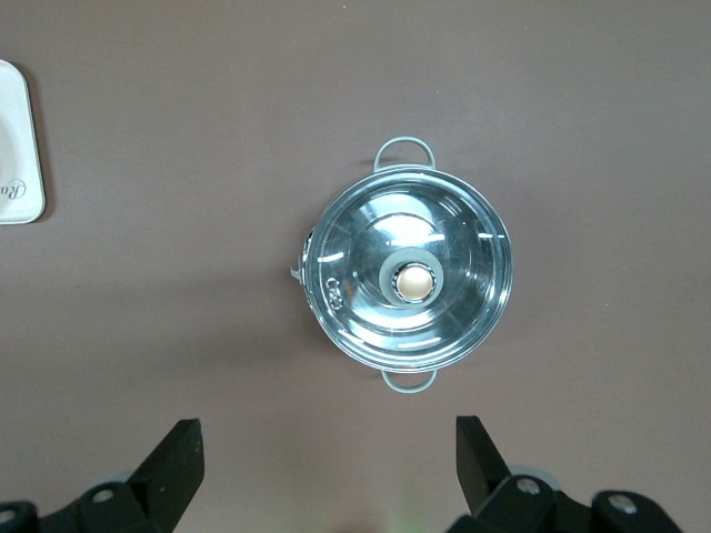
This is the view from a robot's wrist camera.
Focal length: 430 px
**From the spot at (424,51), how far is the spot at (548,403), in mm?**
552 mm

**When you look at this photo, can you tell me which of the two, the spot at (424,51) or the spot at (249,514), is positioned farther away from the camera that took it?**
the spot at (249,514)

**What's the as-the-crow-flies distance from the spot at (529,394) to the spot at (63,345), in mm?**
716 mm

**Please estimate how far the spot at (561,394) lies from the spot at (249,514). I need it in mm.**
533 mm

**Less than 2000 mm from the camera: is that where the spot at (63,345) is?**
yep

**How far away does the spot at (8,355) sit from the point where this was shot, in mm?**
649 mm

